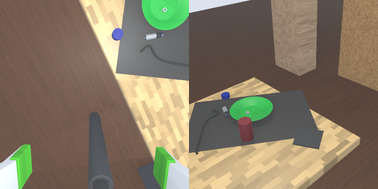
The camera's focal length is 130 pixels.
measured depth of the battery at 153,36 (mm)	374
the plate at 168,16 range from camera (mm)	375
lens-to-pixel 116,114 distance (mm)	1118
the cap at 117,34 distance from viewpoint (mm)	370
